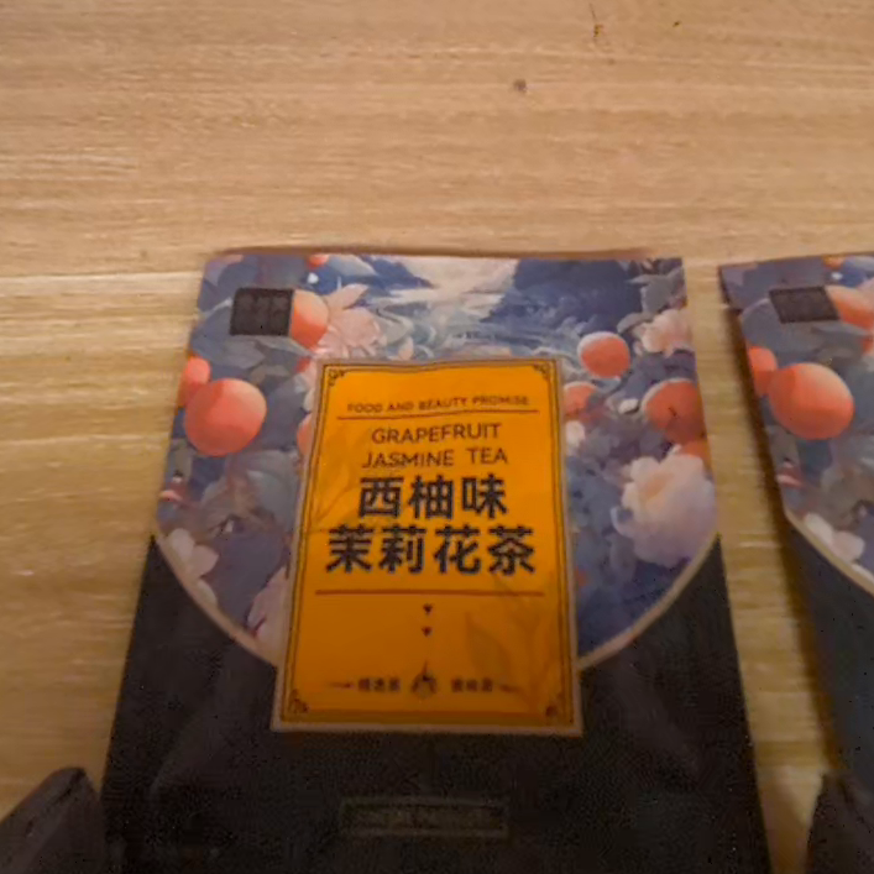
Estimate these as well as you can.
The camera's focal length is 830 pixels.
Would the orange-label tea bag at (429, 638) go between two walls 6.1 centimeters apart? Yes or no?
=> yes
